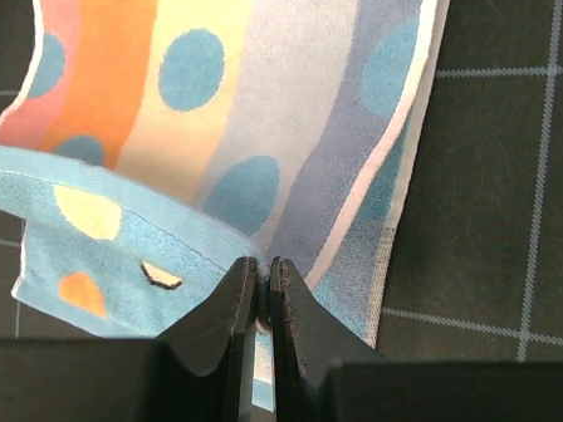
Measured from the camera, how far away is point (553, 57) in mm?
199

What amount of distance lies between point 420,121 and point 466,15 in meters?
0.049

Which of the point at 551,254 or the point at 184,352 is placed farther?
the point at 551,254

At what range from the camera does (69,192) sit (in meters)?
0.215

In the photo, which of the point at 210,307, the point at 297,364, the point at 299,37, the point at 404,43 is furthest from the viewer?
the point at 299,37

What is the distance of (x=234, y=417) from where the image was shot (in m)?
0.079

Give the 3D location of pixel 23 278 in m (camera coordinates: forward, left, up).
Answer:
(0.333, 0.178, -0.046)

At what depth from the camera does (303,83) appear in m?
0.239

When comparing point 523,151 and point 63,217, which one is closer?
point 523,151

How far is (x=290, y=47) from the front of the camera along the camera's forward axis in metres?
0.243

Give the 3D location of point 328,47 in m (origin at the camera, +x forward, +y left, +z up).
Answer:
(0.233, -0.022, 0.077)

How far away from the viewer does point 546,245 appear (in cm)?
20.0

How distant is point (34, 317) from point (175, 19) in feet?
0.728

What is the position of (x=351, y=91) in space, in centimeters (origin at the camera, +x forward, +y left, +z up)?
(22.7, -3.2, 5.5)

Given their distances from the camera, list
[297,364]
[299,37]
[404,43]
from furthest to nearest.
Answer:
[299,37] → [404,43] → [297,364]

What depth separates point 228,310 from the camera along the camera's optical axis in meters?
0.101

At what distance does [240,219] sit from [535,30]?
15.2 centimetres

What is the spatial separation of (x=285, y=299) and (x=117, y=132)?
8.36 inches

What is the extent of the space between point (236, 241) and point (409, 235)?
0.094 m

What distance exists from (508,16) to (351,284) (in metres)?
0.134

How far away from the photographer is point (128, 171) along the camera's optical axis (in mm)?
274

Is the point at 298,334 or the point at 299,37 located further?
the point at 299,37

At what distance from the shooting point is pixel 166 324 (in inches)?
11.06
